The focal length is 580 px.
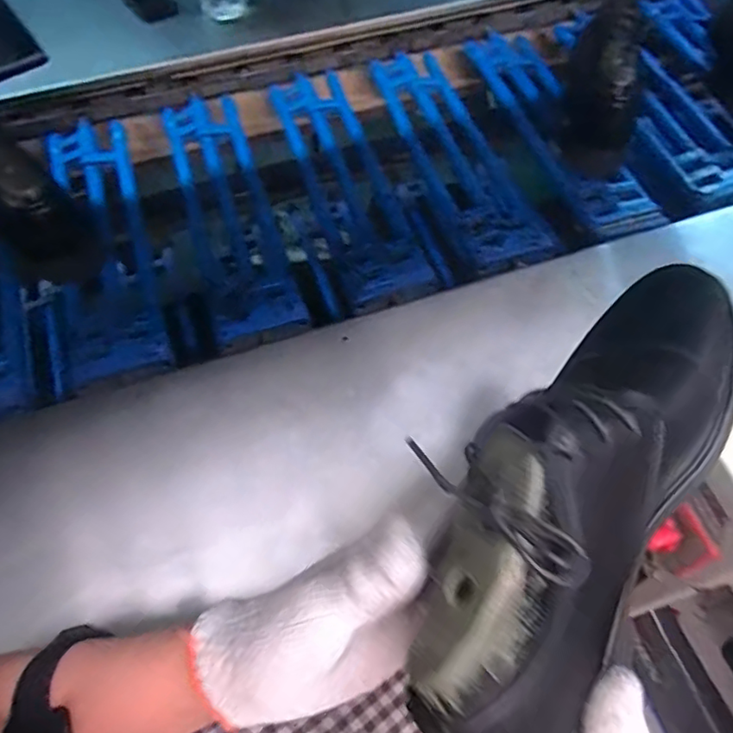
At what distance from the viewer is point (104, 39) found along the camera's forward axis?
890 millimetres

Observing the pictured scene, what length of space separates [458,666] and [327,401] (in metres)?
0.324

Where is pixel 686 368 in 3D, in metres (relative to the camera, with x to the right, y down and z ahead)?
(0.160, 0.001, 0.280)

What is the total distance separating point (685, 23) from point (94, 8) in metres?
0.850

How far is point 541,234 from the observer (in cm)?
64.3

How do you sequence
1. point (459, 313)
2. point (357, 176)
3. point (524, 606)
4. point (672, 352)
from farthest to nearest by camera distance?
point (357, 176) > point (459, 313) > point (672, 352) > point (524, 606)

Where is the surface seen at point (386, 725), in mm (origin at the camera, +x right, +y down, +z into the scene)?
(17, 296, 464)

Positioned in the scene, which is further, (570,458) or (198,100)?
(198,100)

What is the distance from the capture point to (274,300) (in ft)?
1.990

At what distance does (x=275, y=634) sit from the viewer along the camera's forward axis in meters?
0.234

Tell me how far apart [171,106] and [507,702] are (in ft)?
2.652

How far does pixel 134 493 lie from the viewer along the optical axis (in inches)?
19.50

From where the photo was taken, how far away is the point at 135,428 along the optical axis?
0.523 metres

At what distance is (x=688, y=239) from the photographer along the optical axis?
23.83 inches

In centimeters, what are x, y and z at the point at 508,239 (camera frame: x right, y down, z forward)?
(15.8, -13.9, 63.6)

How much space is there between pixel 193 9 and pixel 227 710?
0.865m

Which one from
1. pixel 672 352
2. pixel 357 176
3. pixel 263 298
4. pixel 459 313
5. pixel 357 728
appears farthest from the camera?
pixel 357 176

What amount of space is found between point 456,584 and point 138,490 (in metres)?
0.356

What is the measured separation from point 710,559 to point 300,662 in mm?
261

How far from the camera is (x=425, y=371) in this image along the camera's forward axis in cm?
52.1

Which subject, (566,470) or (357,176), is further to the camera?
(357,176)

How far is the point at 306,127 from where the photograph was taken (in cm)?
85.2

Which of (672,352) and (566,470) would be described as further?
(672,352)
